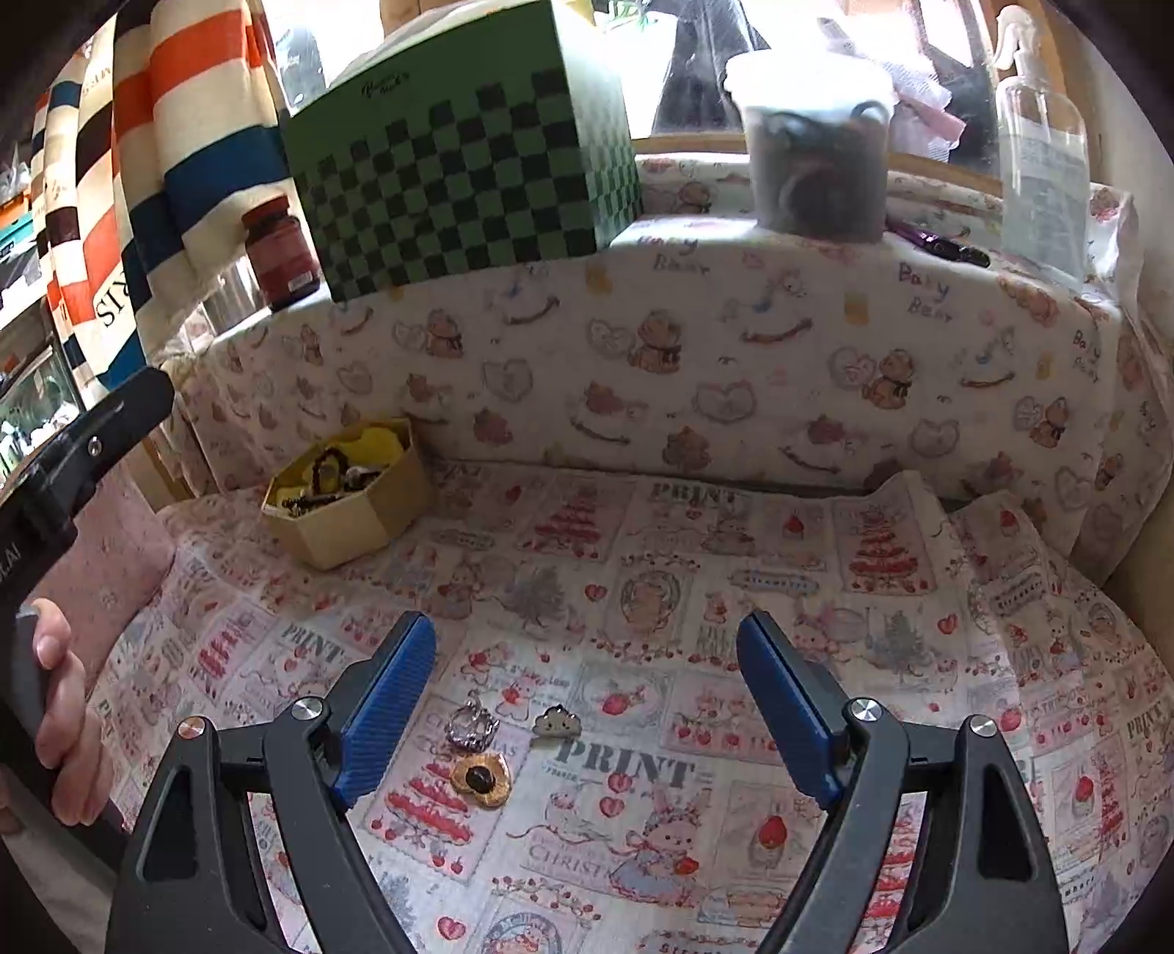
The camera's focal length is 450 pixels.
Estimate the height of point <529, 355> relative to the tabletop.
3.2 inches

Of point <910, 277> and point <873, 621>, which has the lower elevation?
Point <873, 621>

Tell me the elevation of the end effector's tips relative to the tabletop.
2.5 inches

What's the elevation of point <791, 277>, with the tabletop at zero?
5.0 inches

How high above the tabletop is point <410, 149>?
8.5 inches

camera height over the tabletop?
6.7 inches

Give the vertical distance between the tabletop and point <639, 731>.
0.0 inches

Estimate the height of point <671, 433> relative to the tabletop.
1.2 inches

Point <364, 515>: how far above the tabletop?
1.2 inches

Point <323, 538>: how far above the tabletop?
1.0 inches

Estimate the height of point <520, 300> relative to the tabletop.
4.6 inches

